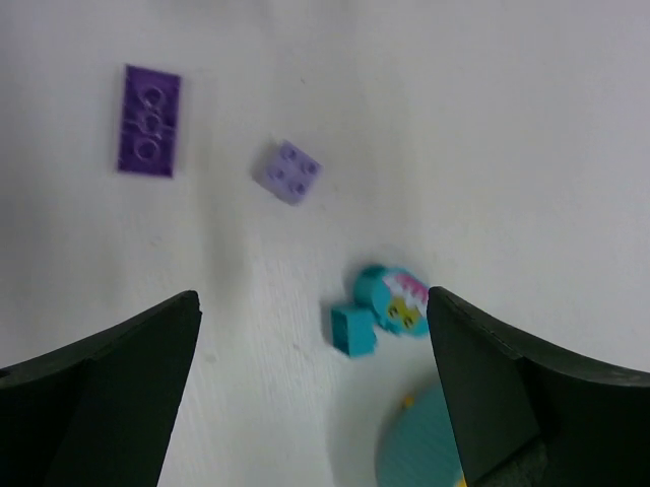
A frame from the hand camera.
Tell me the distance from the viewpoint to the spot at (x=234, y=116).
The depth is 0.273 metres.

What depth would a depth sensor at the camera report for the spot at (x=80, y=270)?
It's 0.241 metres away.

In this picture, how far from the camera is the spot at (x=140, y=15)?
That's 0.251 metres.

